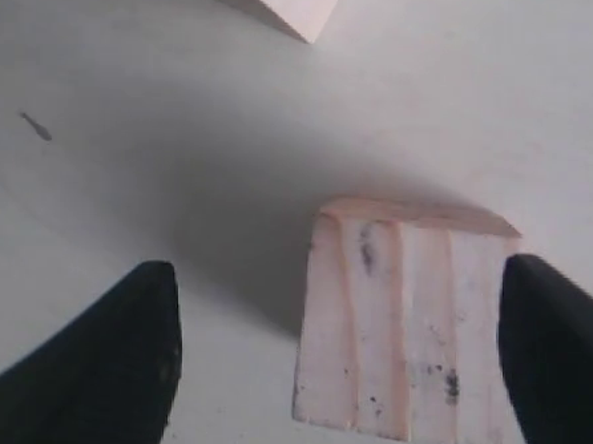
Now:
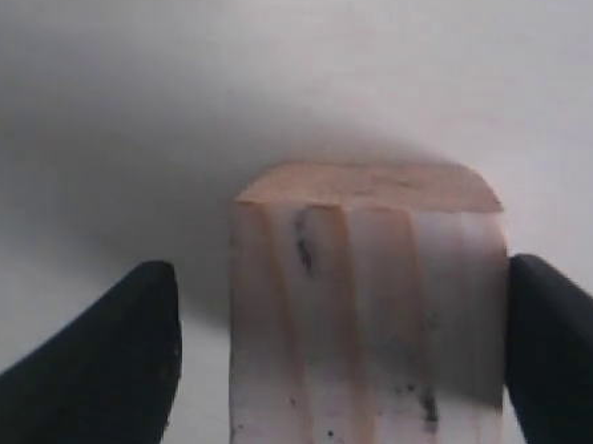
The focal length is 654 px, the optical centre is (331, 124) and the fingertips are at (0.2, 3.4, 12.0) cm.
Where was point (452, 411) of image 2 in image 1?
[470, 388]
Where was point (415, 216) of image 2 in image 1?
[454, 234]
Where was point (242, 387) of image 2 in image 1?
[307, 357]
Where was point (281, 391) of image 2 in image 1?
[337, 362]
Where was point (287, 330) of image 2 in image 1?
[347, 314]
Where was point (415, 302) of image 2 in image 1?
[448, 300]
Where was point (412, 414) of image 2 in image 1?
[439, 388]
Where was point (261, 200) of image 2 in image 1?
[335, 214]
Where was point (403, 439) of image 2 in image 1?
[430, 407]
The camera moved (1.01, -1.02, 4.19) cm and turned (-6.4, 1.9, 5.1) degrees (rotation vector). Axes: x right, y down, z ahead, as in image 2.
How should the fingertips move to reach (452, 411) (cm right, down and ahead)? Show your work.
Same point in image 1: (470, 388)
Lens distortion: small
Without the rotation = (470, 388) rotated by (6.4, -1.9, -5.1) degrees = (462, 293)
Parallax in y = 293 - 411 = -118 px
Pixels from centre = 293 - 124 = 169 px
Depth = (focal length * move down - pixels from centre * move ahead) / parallax = (654 * (-1.02) - 169 * 4.19) / (-118) = (-667.08 - 708.11) / (-118) = -1375.19 / (-118) = 11.7 cm
Right of the camera = (x - centre x) * depth / focal length = (452 - 331) * 11.7 / 654 = 2.2 cm
Down from the camera = (y - centre y) * depth / focal length = (411 - 124) * 11.7 / 654 = 5.1 cm
Offset = (right, down, depth) - fingertips = (2.2, 5.1, 11.7) - (0.2, 3.4, 12.0) = (2.0, 1.7, -0.3) cm
Is that point where the fingertips would close? maybe
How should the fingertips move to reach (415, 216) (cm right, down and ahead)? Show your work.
Same point in image 1: (454, 234)
Lens distortion: small
Without the rotation = (454, 234) rotated by (6.4, -1.9, -5.1) degrees = (436, 149)
Parallax in y = 149 - 216 = -67 px
Pixels from centre = 149 - 124 = 25 px
Depth = (focal length * move down - pixels from centre * move ahead) / parallax = (654 * (-1.02) - 25 * 4.19) / (-67) = (-667.08 - 104.75) / (-67) = -771.83 / (-67) = 11.5 cm
Right of the camera = (x - centre x) * depth / focal length = (415 - 331) * 11.5 / 654 = 1.5 cm
Down from the camera = (y - centre y) * depth / focal length = (216 - 124) * 11.5 / 654 = 1.6 cm
Offset = (right, down, depth) - fingertips = (1.5, 1.6, 11.5) - (0.2, 3.4, 12.0) = (1.3, -1.8, -0.5) cm
Is that point where the fingertips would close? no
